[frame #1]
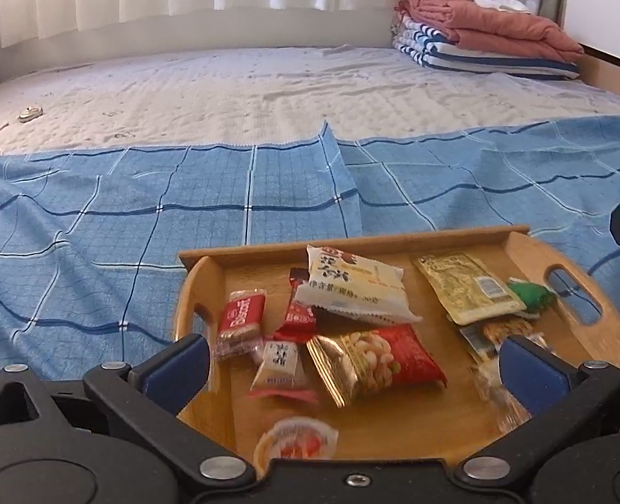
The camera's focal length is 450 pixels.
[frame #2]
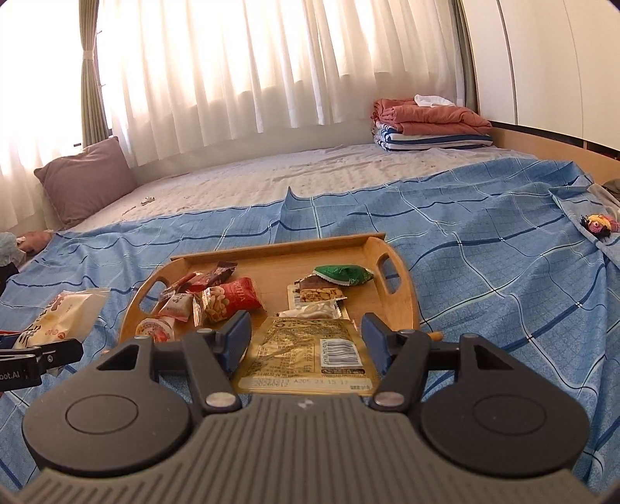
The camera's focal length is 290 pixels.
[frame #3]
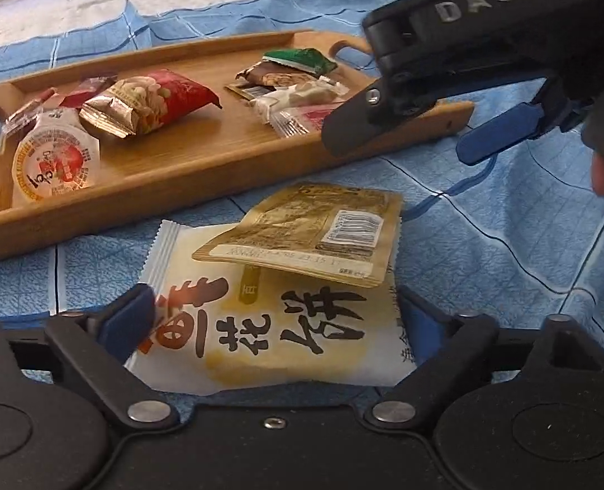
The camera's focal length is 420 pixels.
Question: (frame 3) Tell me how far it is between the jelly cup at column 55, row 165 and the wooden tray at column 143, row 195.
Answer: 0.053 metres.

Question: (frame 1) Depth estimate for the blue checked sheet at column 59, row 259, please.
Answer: 0.417 metres.

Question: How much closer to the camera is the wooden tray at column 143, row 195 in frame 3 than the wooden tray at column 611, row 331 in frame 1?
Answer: 0.120 metres.

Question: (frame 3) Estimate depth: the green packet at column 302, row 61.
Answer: 0.339 metres.

